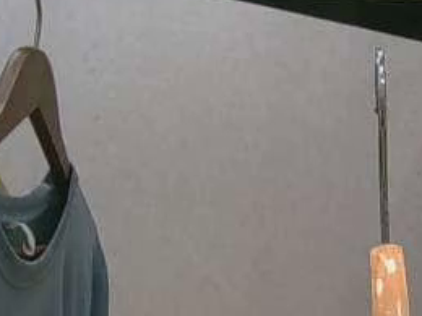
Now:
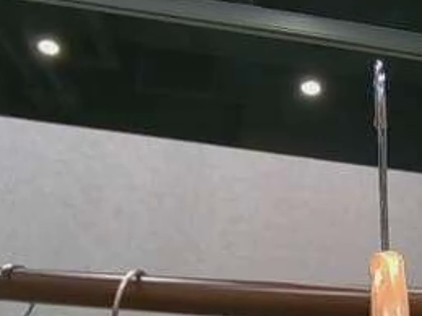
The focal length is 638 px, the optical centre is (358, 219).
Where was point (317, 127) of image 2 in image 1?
out of view
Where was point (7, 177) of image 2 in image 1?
out of view
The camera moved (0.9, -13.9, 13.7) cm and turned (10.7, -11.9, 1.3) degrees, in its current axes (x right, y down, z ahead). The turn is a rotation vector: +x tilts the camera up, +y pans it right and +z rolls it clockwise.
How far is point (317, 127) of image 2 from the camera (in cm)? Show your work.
Match in image 1: out of view, so can't triangulate
Estimated depth ≈ 374.2 cm
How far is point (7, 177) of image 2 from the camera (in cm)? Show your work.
Match in image 1: out of view, so can't triangulate
Estimated depth ≈ 130.5 cm
